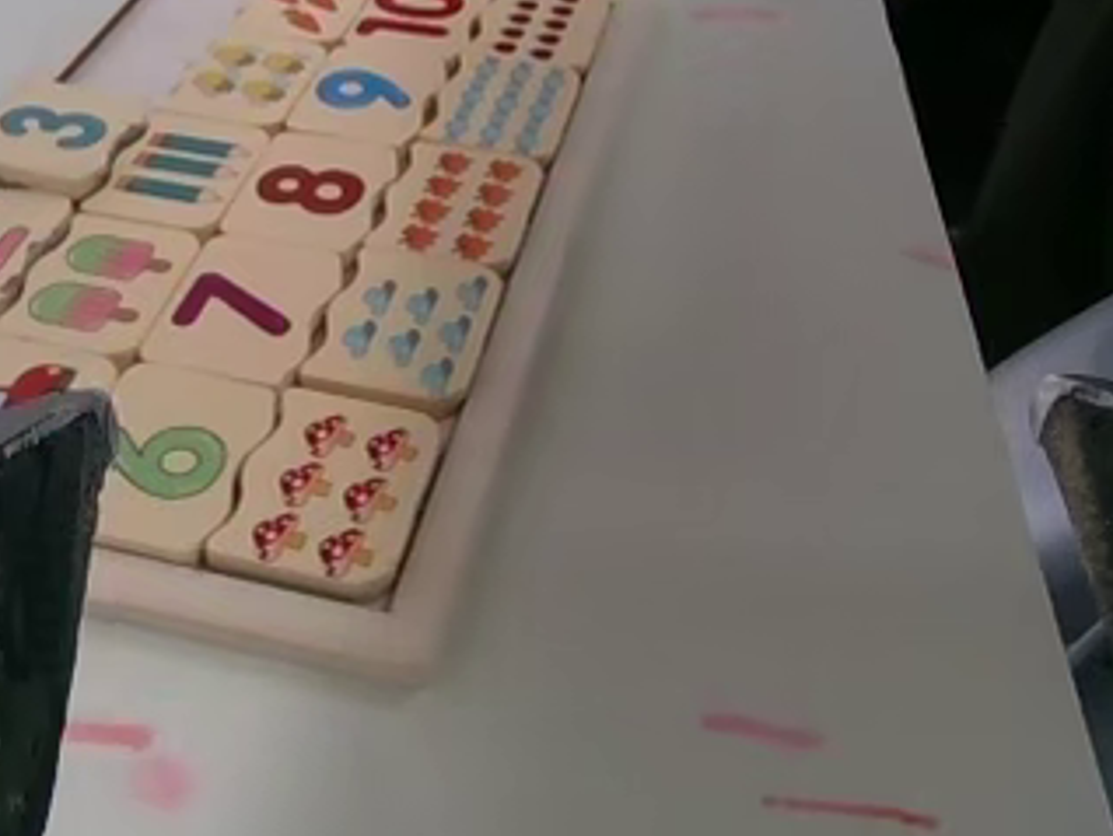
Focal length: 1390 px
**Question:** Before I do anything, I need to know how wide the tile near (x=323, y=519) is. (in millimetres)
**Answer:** 28

